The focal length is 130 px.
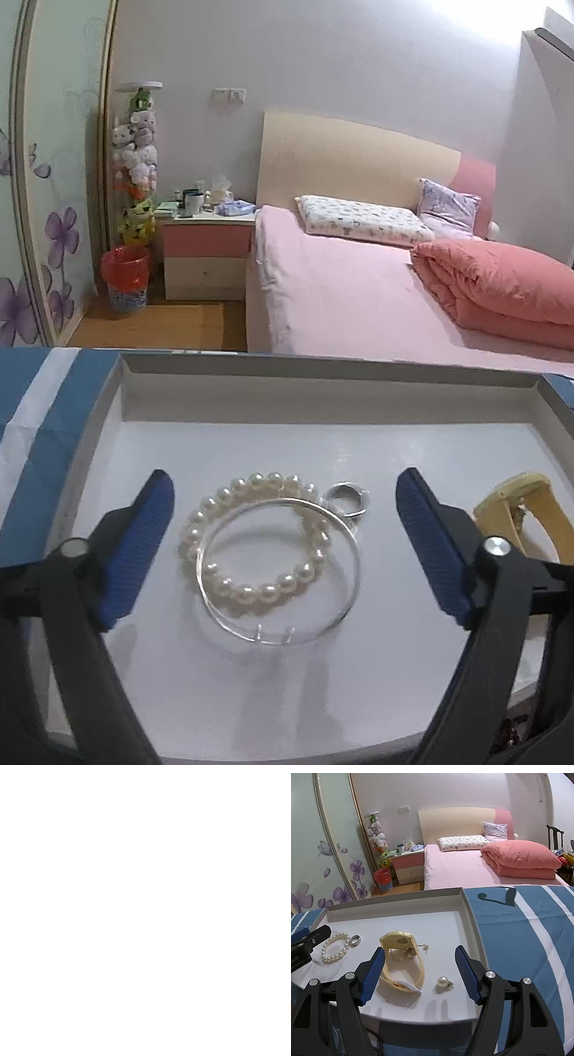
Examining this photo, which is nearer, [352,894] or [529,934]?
[529,934]

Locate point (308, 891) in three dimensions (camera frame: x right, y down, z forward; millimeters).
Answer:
(-1028, -194, 751)

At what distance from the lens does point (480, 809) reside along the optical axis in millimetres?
1444

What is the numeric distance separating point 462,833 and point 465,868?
1024 millimetres

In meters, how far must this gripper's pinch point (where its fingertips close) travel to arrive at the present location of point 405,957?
0.060

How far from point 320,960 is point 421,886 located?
171.9 centimetres

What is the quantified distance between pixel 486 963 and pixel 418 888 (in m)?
1.749

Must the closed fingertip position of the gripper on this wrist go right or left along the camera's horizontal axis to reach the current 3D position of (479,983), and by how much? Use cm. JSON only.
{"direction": "right", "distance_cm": 4.0}

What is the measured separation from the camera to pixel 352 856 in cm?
140.2

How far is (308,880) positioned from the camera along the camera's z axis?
2.446ft

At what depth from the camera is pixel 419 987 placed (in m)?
0.141

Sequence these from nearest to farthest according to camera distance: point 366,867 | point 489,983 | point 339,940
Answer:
point 489,983, point 339,940, point 366,867

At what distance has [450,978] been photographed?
14.8cm

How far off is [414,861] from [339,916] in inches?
63.99

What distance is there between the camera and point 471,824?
1.607 meters

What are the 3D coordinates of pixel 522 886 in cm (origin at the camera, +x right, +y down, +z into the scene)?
(22.7, -6.8, 27.7)

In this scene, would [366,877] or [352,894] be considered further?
[366,877]

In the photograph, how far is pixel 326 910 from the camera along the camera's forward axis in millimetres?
259

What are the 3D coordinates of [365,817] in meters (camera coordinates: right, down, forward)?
(-0.968, -1.472, 1.444)

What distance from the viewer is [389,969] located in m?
0.166

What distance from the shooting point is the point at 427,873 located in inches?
43.72

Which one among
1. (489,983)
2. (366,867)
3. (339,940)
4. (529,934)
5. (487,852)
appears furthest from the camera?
(366,867)

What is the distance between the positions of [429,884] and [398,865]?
1.027 m

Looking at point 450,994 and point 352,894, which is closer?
point 450,994

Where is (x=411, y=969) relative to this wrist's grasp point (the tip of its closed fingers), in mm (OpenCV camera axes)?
(-16, 35, 34)

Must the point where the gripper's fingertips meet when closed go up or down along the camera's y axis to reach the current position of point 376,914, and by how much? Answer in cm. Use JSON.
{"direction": "up", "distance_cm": 3.7}

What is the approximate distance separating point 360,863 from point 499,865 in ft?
5.605
